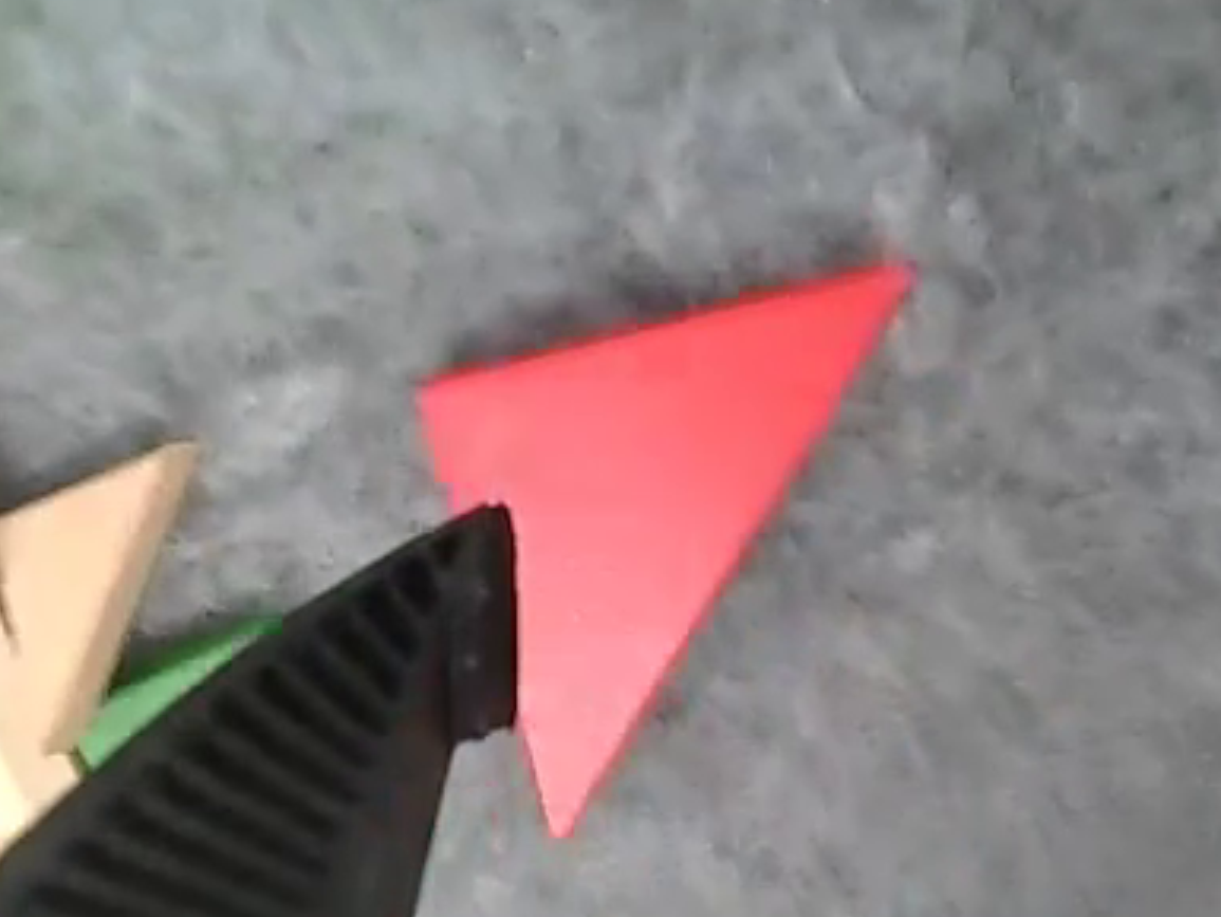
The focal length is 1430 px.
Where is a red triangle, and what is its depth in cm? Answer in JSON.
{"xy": [654, 471], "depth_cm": 18.9}
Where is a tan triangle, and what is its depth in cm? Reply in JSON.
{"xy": [84, 569], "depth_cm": 20.5}
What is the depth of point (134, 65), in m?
0.195
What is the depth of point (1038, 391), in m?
0.190
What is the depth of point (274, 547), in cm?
20.9
